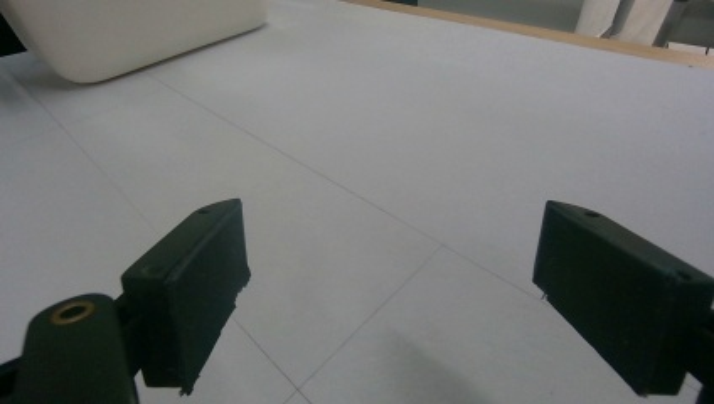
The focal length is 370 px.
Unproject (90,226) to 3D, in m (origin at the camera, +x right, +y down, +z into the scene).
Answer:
(-0.152, 0.014, 0.207)

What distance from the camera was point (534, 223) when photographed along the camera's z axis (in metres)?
0.188

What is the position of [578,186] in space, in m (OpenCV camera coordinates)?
(0.126, -0.009, 0.207)

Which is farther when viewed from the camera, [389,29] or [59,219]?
[389,29]

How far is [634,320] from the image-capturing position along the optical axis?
70mm

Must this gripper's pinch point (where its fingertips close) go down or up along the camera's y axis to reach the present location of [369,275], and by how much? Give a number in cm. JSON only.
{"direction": "down", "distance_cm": 2.8}

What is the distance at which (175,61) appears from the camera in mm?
388

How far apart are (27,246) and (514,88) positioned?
0.345 meters

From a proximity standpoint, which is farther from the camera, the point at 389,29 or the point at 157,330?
the point at 389,29

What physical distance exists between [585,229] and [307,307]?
0.372 feet

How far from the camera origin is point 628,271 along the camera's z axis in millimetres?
70

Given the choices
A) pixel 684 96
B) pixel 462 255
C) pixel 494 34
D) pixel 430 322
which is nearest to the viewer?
pixel 430 322

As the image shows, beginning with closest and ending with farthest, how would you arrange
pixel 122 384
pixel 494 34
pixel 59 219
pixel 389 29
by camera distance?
pixel 122 384 < pixel 59 219 < pixel 494 34 < pixel 389 29

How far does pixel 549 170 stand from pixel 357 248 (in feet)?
0.419

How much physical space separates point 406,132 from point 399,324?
0.489ft

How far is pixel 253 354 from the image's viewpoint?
0.474 ft

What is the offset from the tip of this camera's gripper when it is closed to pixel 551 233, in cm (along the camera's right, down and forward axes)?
(4.2, 0.2, -1.8)

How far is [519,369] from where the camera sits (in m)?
0.134

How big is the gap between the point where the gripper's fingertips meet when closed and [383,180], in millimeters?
111

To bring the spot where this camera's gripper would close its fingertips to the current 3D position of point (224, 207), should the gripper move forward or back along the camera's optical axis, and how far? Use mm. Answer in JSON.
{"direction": "back", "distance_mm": 19}

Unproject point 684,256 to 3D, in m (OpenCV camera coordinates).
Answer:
(0.150, 0.025, 0.166)

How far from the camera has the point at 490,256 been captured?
0.568 feet

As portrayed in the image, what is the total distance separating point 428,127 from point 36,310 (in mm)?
244

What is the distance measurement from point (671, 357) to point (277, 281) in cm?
14.1

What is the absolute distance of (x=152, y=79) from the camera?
1.164 feet

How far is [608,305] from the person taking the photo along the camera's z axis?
76mm

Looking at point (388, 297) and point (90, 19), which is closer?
point (388, 297)
